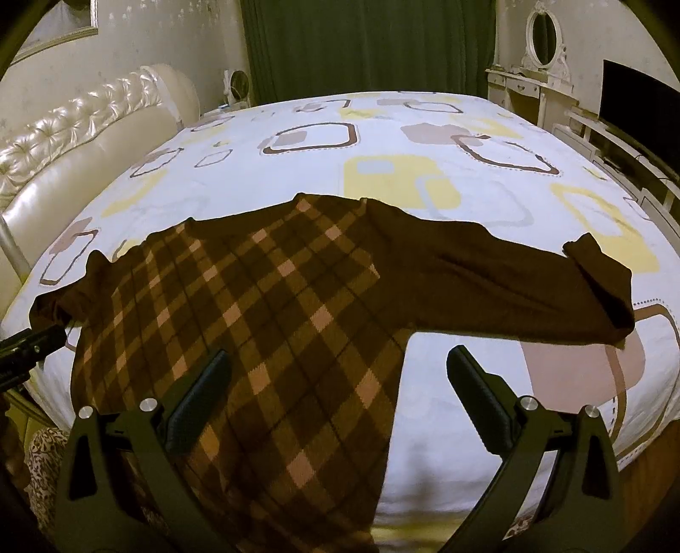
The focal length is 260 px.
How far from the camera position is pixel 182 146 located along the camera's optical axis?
35.38 inches

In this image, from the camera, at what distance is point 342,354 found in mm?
189

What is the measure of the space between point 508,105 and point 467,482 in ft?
9.499

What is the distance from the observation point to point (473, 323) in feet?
0.637

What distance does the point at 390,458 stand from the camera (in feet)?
0.446

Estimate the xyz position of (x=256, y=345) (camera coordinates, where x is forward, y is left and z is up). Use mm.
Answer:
(201, 70, -57)

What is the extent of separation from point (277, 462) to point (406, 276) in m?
0.188

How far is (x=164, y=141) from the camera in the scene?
109.2cm

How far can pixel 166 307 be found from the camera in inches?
9.47

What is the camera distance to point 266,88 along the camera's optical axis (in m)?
2.293

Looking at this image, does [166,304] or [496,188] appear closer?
[166,304]

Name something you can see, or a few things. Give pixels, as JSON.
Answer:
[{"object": "oval mirror", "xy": [542, 33]}]

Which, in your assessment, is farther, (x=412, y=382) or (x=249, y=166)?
(x=249, y=166)

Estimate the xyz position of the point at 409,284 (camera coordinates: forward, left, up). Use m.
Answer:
(0.230, -0.062, -0.008)

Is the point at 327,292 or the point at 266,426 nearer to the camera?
the point at 266,426

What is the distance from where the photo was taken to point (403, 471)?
5.03 inches

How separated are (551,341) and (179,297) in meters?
0.376

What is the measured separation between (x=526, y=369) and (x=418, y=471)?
0.117 meters
